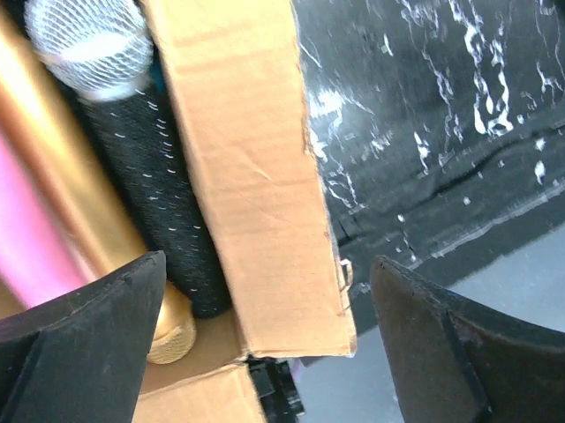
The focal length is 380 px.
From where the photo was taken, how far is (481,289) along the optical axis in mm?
470

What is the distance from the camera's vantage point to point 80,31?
16.8cm

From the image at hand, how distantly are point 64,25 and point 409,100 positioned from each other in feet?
0.953

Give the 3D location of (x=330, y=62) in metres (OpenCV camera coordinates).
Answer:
(0.041, -0.129, 0.331)

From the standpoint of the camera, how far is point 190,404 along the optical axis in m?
0.256

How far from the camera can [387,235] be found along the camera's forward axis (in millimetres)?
411

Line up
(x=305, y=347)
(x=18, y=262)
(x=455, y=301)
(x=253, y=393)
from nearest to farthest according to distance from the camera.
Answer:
(x=455, y=301) → (x=18, y=262) → (x=305, y=347) → (x=253, y=393)

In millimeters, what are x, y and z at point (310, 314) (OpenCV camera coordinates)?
(17, 62, 230)

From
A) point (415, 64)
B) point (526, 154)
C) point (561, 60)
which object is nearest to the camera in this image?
point (415, 64)

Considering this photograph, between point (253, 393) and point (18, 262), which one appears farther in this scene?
point (253, 393)

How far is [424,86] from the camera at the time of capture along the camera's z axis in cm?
35.9

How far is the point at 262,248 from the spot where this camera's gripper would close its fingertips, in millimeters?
67

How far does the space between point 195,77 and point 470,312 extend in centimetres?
15.3

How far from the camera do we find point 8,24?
0.547 ft

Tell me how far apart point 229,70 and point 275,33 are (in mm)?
27

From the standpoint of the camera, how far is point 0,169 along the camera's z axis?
0.172m

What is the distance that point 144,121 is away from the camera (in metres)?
0.198

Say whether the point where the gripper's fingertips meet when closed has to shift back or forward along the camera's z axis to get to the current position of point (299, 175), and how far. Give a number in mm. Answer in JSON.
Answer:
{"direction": "forward", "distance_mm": 46}

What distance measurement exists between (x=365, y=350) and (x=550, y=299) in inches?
10.26

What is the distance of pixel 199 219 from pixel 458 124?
0.283 meters

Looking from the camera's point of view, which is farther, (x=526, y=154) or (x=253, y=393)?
(x=526, y=154)

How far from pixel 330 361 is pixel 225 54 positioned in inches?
15.26

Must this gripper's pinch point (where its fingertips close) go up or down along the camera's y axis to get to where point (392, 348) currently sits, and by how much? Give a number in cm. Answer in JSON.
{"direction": "down", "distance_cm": 2.6}

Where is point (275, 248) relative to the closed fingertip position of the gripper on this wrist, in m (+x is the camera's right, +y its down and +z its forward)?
(0.003, 0.002, 0.066)

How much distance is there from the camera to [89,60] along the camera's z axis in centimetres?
17.3

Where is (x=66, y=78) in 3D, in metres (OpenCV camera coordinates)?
(-0.103, -0.063, 0.178)

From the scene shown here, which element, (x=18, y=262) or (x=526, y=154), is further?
(x=526, y=154)
